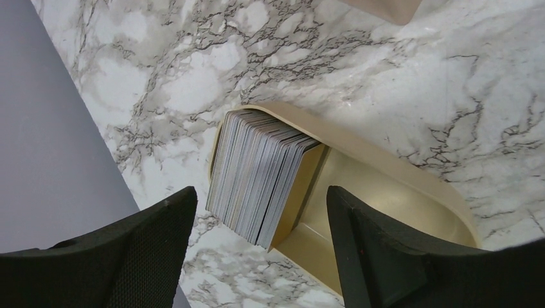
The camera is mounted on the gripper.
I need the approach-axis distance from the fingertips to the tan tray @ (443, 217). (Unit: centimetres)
I'd say 0.6 centimetres.
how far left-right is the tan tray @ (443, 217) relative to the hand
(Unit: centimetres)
From here, 12.2 centimetres to the right.
